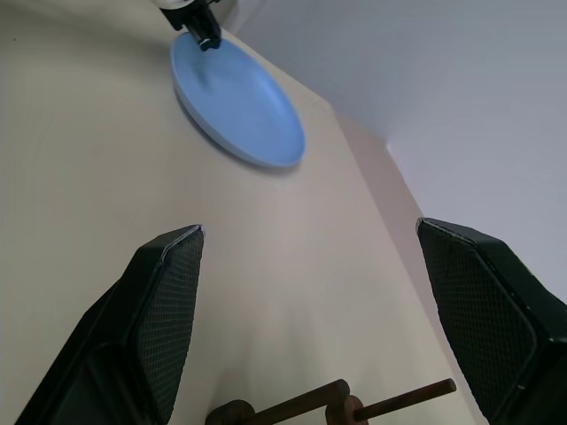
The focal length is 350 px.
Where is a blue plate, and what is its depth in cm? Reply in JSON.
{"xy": [231, 96], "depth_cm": 41.4}
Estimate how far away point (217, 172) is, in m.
0.331
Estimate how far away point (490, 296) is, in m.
0.067
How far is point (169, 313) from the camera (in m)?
0.073
